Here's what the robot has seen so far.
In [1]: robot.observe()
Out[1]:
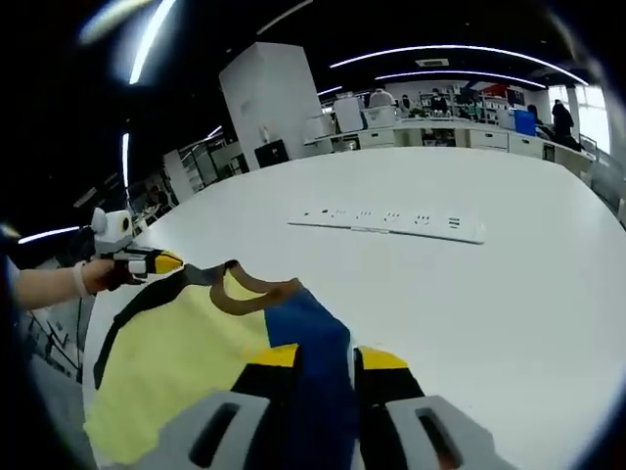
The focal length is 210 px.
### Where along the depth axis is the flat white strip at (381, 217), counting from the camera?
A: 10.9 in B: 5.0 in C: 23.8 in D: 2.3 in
A: 10.9 in

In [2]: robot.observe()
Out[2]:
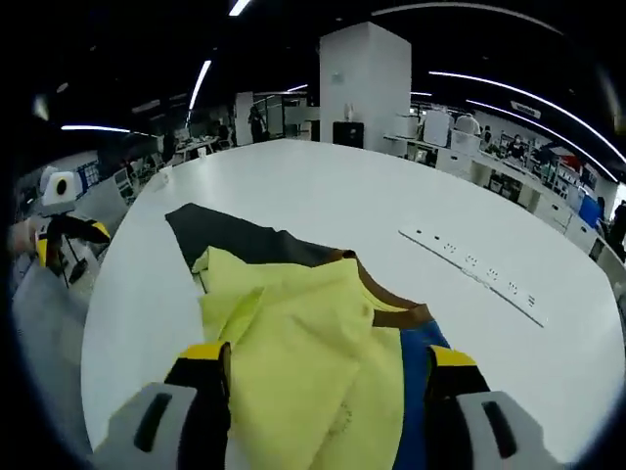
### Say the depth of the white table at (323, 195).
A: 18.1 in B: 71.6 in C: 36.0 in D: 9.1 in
A: 18.1 in

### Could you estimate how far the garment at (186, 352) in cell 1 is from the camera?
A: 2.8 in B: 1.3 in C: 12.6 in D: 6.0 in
D: 6.0 in

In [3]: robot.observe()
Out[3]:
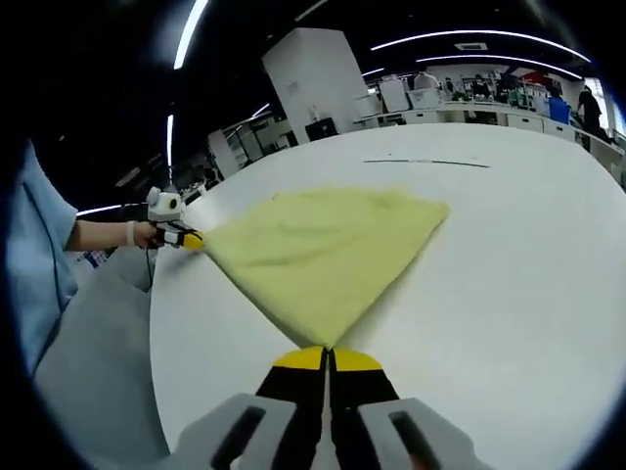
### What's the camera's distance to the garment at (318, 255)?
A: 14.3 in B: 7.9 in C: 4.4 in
B: 7.9 in

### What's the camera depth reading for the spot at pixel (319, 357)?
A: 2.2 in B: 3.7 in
B: 3.7 in

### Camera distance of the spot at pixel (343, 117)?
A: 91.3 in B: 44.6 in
A: 91.3 in

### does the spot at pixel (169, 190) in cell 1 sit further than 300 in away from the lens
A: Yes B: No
B: No

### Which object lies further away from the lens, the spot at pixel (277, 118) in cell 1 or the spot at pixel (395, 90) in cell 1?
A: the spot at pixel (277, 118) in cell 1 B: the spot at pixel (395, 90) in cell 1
B: the spot at pixel (395, 90) in cell 1

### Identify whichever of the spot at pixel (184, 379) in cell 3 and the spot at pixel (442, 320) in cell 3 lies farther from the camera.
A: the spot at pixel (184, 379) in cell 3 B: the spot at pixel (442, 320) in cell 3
A: the spot at pixel (184, 379) in cell 3

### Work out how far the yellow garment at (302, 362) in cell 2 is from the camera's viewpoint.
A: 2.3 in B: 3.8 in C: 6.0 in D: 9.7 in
C: 6.0 in

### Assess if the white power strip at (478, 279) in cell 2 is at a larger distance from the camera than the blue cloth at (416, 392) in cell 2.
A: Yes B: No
A: Yes

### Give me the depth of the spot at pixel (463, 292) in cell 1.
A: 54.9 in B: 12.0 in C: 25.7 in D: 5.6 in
D: 5.6 in

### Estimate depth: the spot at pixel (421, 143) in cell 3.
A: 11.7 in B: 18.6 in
B: 18.6 in

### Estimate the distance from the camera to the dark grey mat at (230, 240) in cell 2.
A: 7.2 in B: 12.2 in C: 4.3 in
B: 12.2 in

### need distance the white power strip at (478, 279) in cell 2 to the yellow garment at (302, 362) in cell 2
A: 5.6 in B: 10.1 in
B: 10.1 in

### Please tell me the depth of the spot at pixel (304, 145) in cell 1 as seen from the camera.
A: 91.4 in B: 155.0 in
A: 91.4 in

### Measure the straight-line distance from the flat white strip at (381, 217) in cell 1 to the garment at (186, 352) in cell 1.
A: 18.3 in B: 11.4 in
B: 11.4 in

